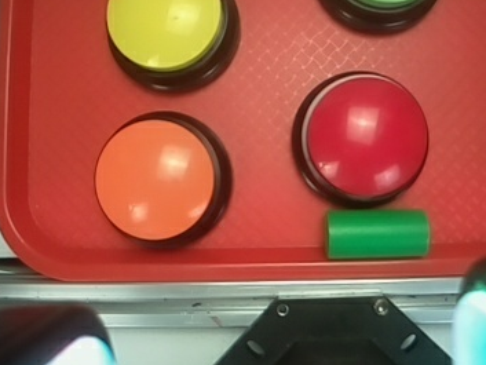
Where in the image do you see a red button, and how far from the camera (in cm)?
[364, 132], 26 cm
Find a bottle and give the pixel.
not in view
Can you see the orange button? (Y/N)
Y
